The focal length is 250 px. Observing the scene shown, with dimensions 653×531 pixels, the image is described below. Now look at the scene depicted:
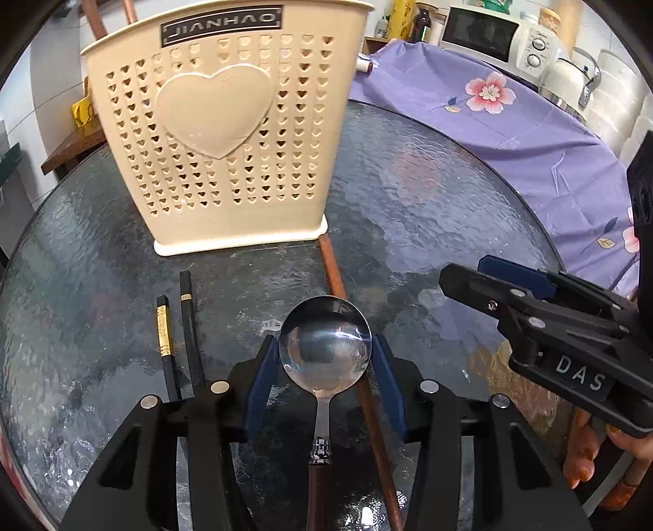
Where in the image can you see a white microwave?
(490, 36)

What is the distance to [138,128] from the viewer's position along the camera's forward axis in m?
0.082

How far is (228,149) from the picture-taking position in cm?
10.9

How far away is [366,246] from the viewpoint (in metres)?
0.186

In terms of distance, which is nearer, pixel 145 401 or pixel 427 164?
pixel 145 401

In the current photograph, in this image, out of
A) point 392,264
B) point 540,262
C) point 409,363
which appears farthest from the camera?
point 540,262

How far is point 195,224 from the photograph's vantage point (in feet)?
0.480

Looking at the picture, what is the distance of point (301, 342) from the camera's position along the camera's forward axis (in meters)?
0.118

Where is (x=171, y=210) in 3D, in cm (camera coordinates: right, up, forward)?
(-9.7, 4.0, 13.1)

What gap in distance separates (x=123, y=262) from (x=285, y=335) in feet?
0.489

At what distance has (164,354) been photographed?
0.369ft

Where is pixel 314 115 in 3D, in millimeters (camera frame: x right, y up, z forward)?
(-6, 78, 105)

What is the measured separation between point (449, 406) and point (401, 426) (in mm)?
16

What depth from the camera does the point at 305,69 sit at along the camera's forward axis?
84mm

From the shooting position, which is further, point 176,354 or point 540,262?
point 540,262

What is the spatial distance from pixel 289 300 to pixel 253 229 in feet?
0.180

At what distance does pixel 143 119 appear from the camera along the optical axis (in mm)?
79

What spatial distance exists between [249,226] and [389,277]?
0.101 m
